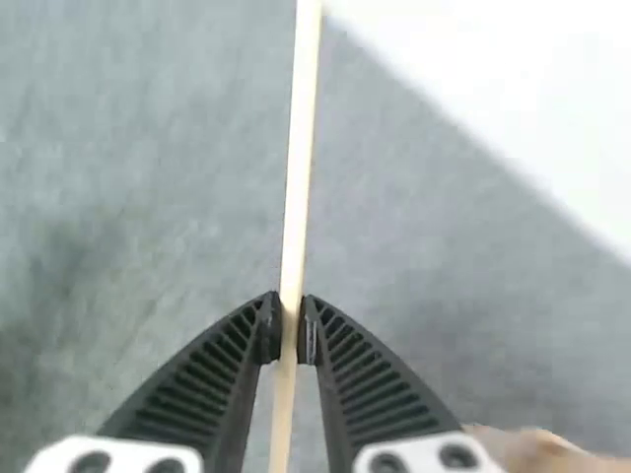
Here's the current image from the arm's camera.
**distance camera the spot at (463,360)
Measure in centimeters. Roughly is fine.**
About 32 cm from the camera.

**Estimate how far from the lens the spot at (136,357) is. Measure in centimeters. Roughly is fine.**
Roughly 28 cm.

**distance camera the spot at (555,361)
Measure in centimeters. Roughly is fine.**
The spot at (555,361) sits about 34 cm away.

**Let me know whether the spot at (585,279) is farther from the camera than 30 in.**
no

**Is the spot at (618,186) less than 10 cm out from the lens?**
no

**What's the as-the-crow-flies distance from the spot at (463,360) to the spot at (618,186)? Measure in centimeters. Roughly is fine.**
Looks like 19 cm.

